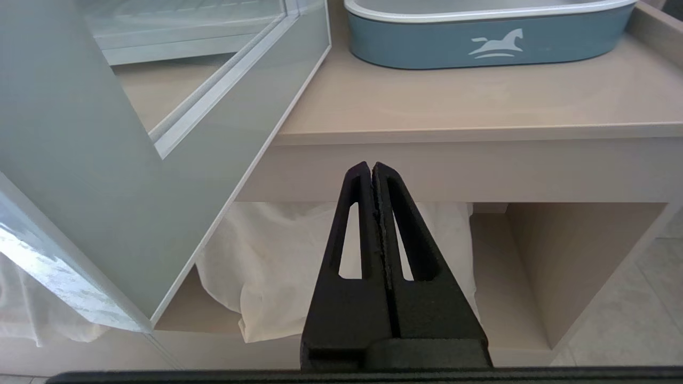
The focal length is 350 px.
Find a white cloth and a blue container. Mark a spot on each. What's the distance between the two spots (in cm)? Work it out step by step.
White cloth: pixel (259, 262), depth ~ 64.5 cm
Blue container: pixel (411, 33), depth ~ 37.7 cm
Difference in the image plane ~ 38.0 cm
Depth difference = 64.5 - 37.7 = 26.8 cm
Distance = sqrt(difference in the image plane**2 + depth difference**2) = sqrt(38.0**2 + 26.8**2) = 46.5 cm
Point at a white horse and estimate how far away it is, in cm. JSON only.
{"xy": [503, 44], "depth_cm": 37.4}
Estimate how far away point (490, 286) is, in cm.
72.3
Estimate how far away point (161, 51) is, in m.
0.454
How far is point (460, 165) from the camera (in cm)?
34.3
